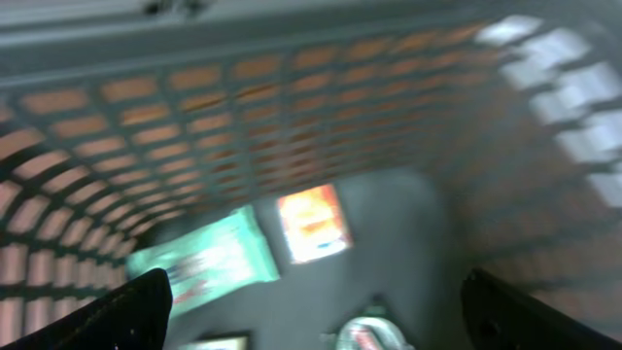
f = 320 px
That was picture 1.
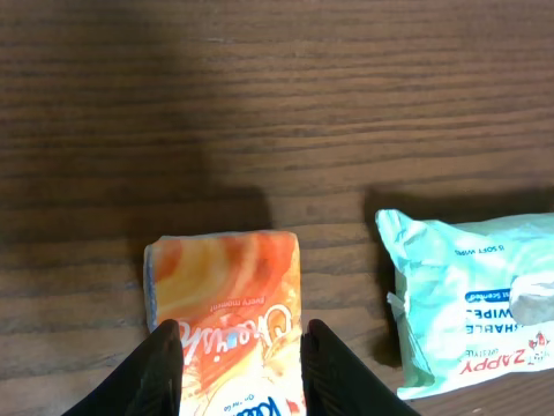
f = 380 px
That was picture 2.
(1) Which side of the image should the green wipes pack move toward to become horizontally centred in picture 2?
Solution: left
